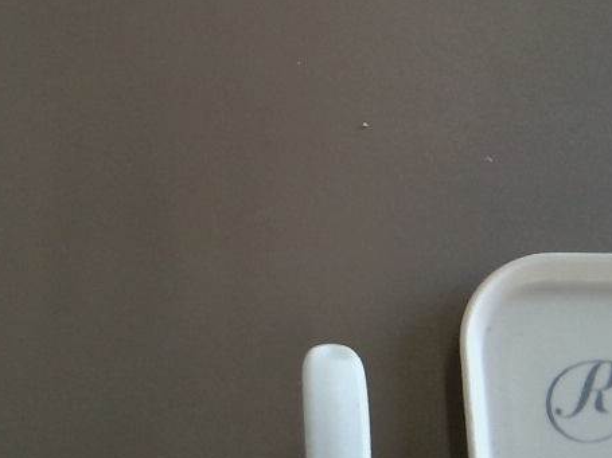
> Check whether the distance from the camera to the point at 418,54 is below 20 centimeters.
No.
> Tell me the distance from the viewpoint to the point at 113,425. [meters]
About 0.221 meters.
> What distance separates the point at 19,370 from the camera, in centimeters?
About 22.9 centimeters.
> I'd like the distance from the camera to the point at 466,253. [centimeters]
About 23.8 centimeters.
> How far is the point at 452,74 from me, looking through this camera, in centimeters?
About 26.8 centimeters.
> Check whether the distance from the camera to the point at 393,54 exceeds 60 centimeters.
No.
